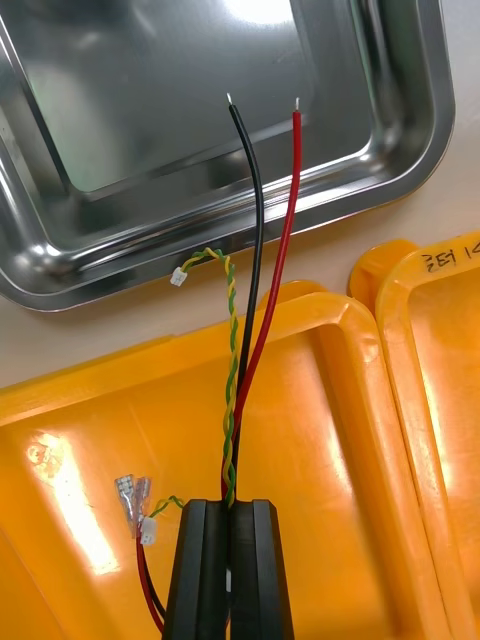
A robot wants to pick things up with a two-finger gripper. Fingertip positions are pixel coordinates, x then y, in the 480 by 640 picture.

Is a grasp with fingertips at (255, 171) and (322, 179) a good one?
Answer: No

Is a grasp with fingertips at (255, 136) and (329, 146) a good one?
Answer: Yes

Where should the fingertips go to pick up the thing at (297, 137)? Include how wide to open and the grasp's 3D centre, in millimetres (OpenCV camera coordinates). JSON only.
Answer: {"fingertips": [[267, 149], [317, 155]], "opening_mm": 26, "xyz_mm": [32, -87, 204]}

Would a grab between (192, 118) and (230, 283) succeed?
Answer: No

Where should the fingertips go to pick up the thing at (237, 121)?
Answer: [[240, 106], [274, 273]]

